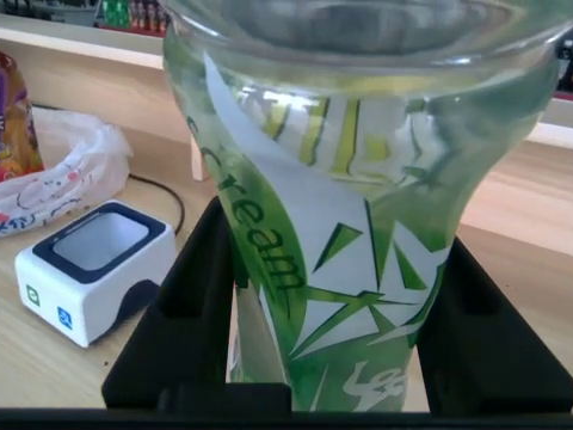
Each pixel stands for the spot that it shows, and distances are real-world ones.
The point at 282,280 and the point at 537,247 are 20.7 inches apart.
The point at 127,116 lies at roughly 31.0 inches from the camera.
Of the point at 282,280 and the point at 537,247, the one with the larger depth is the point at 537,247.
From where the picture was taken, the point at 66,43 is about 25.0 inches away.
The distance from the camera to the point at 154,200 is 21.7 inches.
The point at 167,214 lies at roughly 20.5 inches from the camera.
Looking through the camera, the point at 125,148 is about 22.8 inches away.
